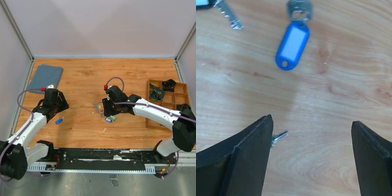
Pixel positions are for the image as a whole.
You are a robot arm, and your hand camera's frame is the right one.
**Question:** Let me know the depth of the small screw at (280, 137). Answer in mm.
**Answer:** 219 mm.

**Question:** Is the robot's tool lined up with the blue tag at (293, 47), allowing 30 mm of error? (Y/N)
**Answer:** Y.

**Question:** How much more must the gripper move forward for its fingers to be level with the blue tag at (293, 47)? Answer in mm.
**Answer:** 86 mm.

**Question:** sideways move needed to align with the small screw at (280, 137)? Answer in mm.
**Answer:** 32 mm to the left.

